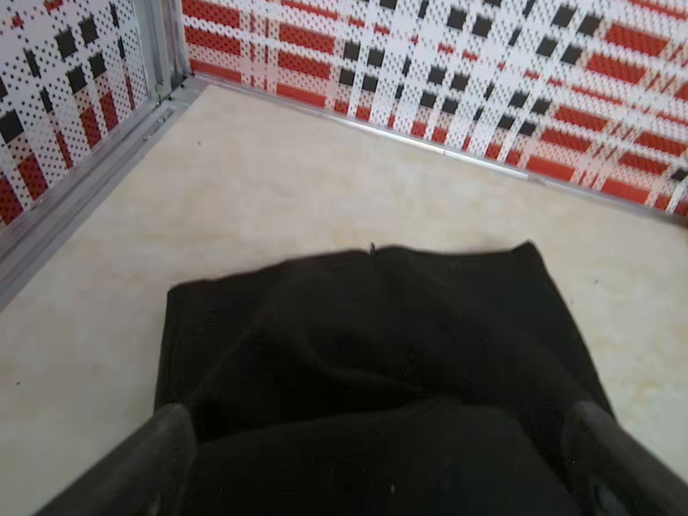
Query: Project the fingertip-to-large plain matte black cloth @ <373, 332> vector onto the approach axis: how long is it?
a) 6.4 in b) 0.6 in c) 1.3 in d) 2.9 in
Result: a)
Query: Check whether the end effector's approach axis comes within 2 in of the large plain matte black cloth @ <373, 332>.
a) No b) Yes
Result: a)
